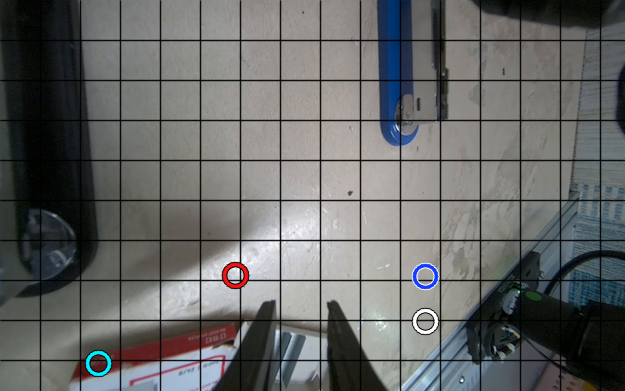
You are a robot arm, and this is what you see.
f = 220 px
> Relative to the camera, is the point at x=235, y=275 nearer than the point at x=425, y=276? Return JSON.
{"estimate": true}
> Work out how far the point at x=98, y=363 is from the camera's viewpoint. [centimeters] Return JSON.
{"estimate_cm": 9.8}
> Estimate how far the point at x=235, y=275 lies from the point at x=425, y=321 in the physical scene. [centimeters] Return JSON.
{"estimate_cm": 22.3}
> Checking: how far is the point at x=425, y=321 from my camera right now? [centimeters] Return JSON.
{"estimate_cm": 23.8}
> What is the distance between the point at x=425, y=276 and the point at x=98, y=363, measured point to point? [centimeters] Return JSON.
{"estimate_cm": 25.5}
